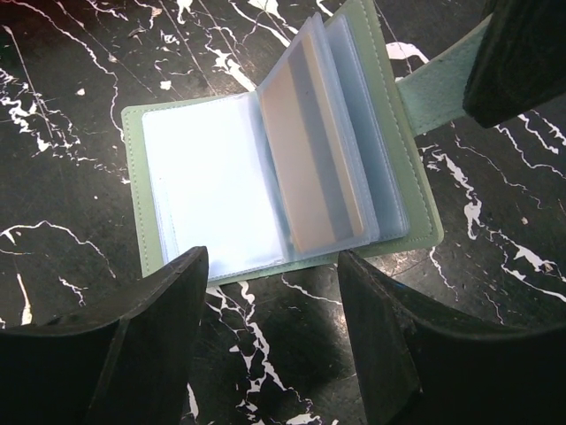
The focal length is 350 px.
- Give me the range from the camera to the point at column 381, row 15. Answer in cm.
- Somewhere near 21.2 cm.
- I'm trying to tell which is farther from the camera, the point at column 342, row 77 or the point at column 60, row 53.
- I'd go with the point at column 60, row 53.
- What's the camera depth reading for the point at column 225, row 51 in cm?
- 20.5 cm or so.
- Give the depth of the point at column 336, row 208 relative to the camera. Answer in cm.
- Looks like 13.9 cm.
